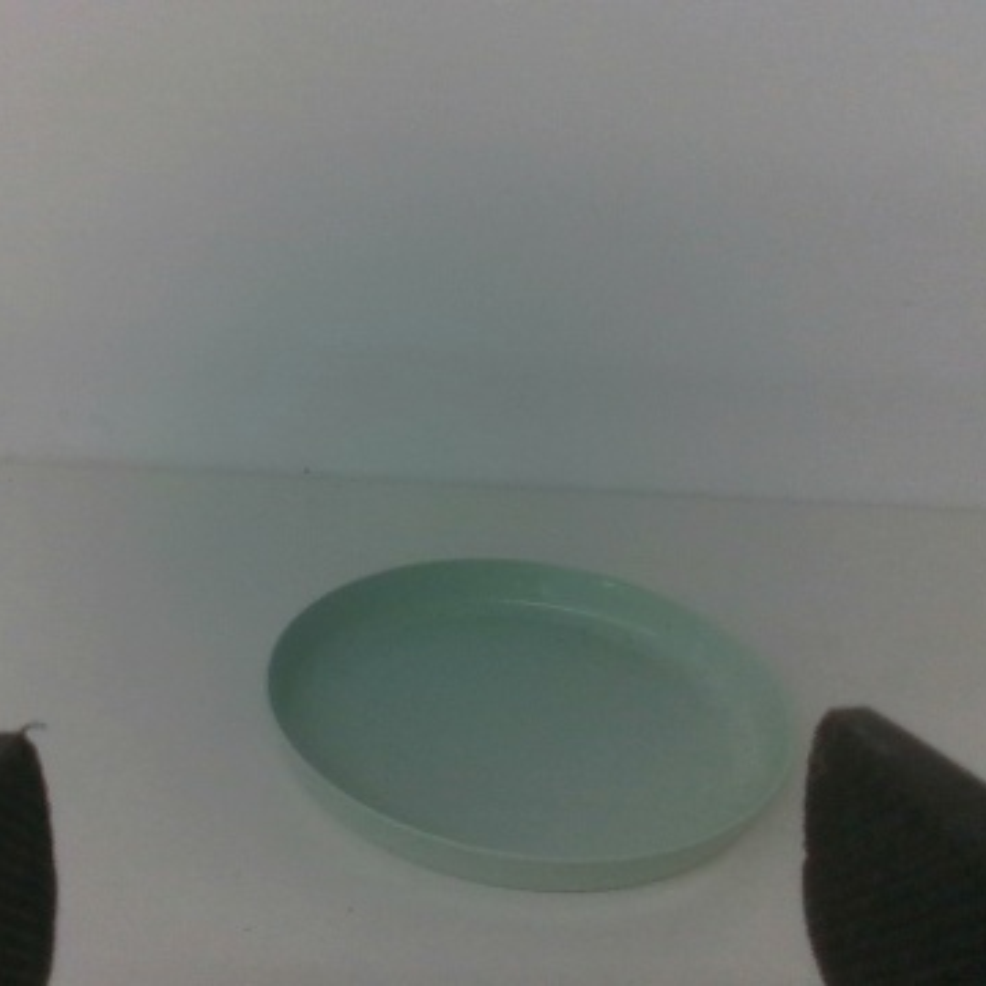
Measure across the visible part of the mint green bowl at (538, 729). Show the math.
Actual size ≈ 18.9 cm
Opposite edges: (270, 679), (788, 773)
Apparent size = √((788 − 270)² + (773 − 679)²) = 526 px
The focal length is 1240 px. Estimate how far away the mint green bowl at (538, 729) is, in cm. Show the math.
Depth = focal length × actual size ÷ apparent size = 1240 × 18.9 ÷ 526 = 44.6 cm
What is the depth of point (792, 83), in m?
0.572
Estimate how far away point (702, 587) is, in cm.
57.0
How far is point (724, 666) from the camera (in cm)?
49.7
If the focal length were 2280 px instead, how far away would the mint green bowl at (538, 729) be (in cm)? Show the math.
Depth = focal length × actual size ÷ apparent size = 2280 × 18.9 ÷ 526 = 81.9 cm
